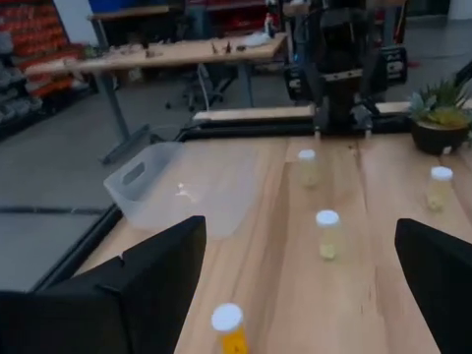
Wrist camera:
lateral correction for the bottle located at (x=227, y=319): left
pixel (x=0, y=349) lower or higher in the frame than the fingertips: lower
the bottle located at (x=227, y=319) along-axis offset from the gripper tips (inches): 4.6
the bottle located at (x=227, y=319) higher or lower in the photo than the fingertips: lower
